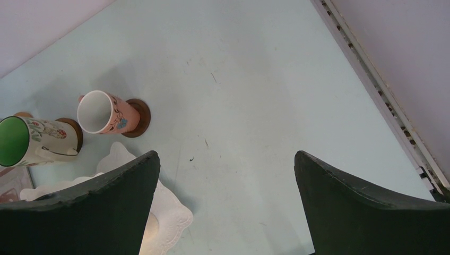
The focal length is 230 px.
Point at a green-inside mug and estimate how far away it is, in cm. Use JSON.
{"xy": [38, 141], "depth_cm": 45.1}
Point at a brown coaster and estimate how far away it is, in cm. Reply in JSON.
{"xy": [136, 103], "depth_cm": 52.3}
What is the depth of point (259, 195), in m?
0.442
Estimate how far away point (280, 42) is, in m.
0.465
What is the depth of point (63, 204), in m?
0.066
